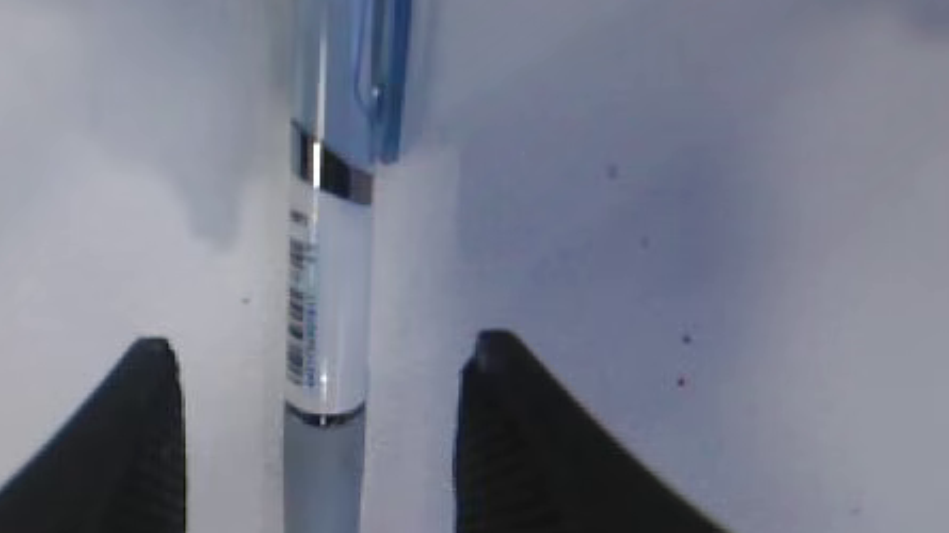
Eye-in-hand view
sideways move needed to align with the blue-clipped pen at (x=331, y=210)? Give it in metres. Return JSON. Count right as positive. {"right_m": 0.003}
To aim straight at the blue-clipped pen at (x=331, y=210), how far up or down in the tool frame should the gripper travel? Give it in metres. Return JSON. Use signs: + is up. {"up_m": 0.008}
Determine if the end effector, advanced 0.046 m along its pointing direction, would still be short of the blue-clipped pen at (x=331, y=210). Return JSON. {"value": false}
